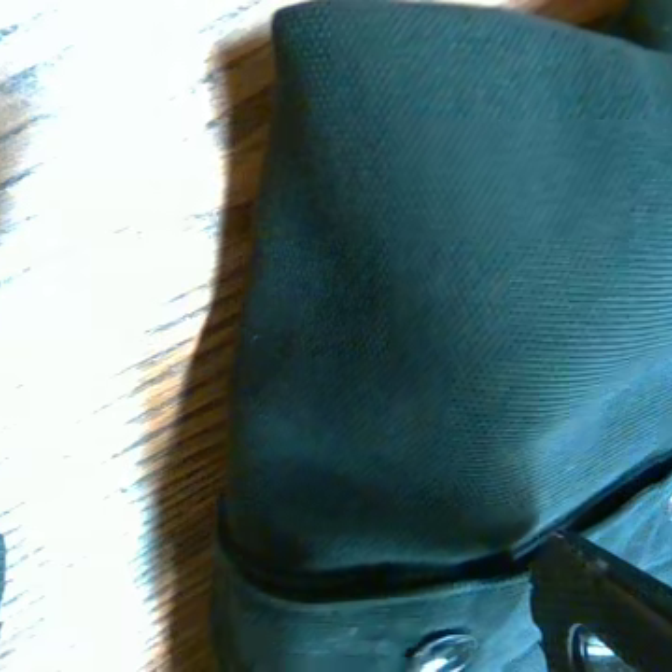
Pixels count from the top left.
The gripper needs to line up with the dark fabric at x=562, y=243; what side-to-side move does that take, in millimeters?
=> right: 51 millimeters
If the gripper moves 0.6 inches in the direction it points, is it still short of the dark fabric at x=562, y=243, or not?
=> yes
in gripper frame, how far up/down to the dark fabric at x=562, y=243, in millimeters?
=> up: 41 millimeters
